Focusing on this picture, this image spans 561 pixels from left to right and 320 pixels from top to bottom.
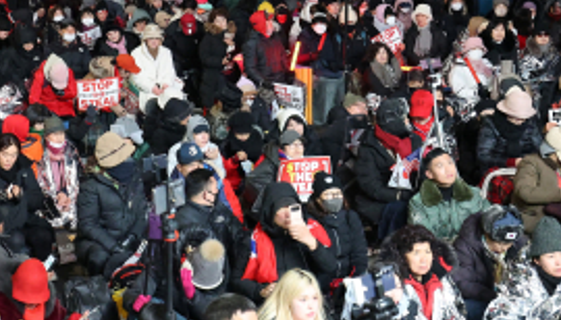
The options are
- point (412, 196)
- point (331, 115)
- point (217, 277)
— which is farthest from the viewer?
point (331, 115)

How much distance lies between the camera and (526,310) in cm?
676

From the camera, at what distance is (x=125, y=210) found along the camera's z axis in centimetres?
826

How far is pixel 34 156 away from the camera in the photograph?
9.27 metres

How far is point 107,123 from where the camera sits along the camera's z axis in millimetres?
10828

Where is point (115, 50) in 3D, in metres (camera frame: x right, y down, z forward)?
(-1.85, -1.22, 12.28)

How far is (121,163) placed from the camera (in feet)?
27.7

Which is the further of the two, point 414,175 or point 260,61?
point 260,61

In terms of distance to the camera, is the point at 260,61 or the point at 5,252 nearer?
the point at 5,252

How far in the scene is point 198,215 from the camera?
7.45 meters

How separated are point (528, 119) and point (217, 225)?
3.59m

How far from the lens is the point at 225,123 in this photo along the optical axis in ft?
35.0

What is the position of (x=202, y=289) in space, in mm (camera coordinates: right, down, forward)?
(-482, 798, 6866)

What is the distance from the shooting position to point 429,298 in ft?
22.3

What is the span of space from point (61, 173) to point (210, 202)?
2.33 meters

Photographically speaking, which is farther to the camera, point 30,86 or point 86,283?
point 30,86

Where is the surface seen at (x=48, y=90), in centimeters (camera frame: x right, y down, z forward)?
(-238, -71, 1124)

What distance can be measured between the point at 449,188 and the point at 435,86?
11.4ft

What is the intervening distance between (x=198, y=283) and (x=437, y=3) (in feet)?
32.0

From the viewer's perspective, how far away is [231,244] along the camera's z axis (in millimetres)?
7397

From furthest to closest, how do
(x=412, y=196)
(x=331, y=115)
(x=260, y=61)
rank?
(x=260, y=61)
(x=331, y=115)
(x=412, y=196)

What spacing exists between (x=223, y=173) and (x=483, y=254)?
93.5 inches

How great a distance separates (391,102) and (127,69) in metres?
3.27
